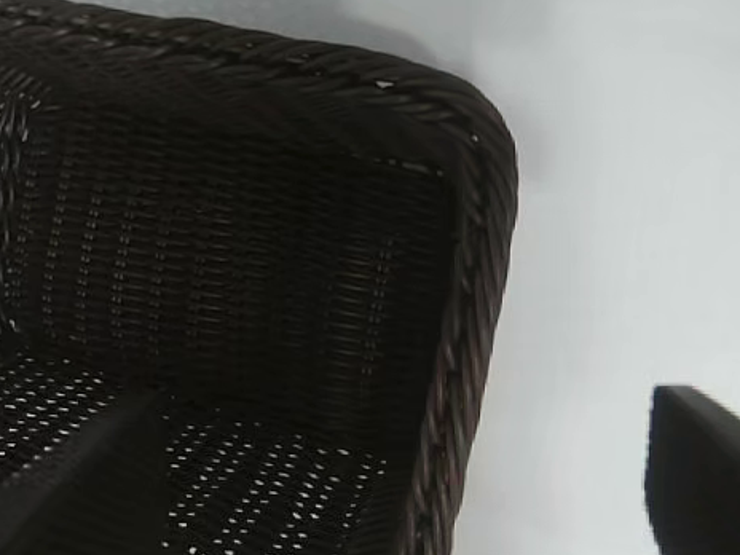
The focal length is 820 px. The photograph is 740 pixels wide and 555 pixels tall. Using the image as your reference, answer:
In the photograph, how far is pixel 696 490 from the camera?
10.4 centimetres

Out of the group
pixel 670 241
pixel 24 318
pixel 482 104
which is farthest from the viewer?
pixel 24 318

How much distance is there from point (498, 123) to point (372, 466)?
0.168 metres

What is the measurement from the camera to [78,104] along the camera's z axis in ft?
1.226

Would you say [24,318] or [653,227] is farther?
[24,318]

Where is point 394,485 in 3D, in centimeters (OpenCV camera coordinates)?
(1.0, 7.9, 31.7)

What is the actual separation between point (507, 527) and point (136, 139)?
0.759 ft

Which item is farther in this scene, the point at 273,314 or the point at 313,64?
the point at 273,314

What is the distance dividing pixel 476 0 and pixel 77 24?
155 mm

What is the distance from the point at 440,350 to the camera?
23.6cm

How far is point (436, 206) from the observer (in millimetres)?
333

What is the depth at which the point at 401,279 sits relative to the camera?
13.35 inches

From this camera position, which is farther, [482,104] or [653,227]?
[653,227]

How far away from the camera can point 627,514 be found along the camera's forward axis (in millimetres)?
325

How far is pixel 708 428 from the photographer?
0.102 metres

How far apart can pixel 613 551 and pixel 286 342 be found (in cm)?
15.7

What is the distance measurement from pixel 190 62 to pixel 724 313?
21.5 cm

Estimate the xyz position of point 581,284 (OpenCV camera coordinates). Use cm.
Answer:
(8.4, 0.3, 32.5)

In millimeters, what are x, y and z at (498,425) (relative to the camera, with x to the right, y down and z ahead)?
(53, 60, 337)

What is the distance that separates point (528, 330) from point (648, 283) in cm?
5.0

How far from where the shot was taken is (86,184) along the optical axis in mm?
377

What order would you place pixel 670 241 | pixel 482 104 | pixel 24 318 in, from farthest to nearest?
pixel 24 318, pixel 670 241, pixel 482 104

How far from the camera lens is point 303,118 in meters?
0.314
